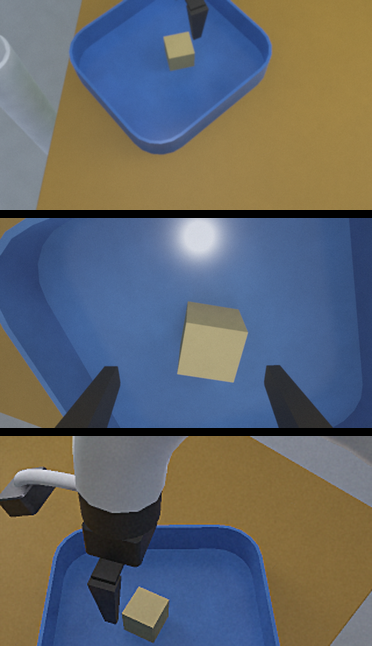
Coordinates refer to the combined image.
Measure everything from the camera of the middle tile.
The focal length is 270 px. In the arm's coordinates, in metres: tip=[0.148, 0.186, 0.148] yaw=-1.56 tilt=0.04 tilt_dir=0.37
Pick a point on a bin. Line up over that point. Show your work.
Bin: pixel (145, 290)
Going straight down, the gripper lands at: (192, 330)
Gap right in the picture ≈ -0.042 m
Gap up in the picture ≈ 0.017 m
Picture right, in the arm's axes = (cos(yaw), sin(yaw)) = (cos(-1.56), sin(-1.56)) = (0.011, -1.000)
Picture up, in the arm's axes = (-sin(yaw), cos(yaw)) = (1.000, 0.011)
Move = gap right × picture right + gap up × picture up = -0.042 × (0.011, -1.000) + 0.017 × (1.000, 0.011) = (0.017, 0.042) m
Target = tip + move = (0.148, 0.186) + (0.017, 0.042) = (0.165, 0.228) m
Length of the move = √(0.017² + 0.042²) = 0.045 m
Lined up before moving (within 0.02 m)? 0.045 ≥ 0.02, so no
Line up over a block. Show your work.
Block: pixel (211, 342)
Going straight down, the gripper lands at: (192, 330)
Gap right in the picture ≈ 0.014 m
Gap up in the picture ≈ -0.010 m
Picture right, in the arm's axes = (cos(yaw), sin(yaw)) = (cos(-1.56), sin(-1.56)) = (0.011, -1.000)
Picture up, in the arm's axes = (-sin(yaw), cos(yaw)) = (1.000, 0.011)
Move = gap right × picture right + gap up × picture up = 0.014 × (0.011, -1.000) + (-0.010) × (1.000, 0.011) = (-0.010, -0.014) m
Target = tip + move = (0.148, 0.186) + (-0.010, -0.014) = (0.138, 0.172) m
Length of the move = √((-0.010)² + (-0.014)²) = 0.017 m
Lined up before moving (within 0.02 m)? 0.017 < 0.02, so yes
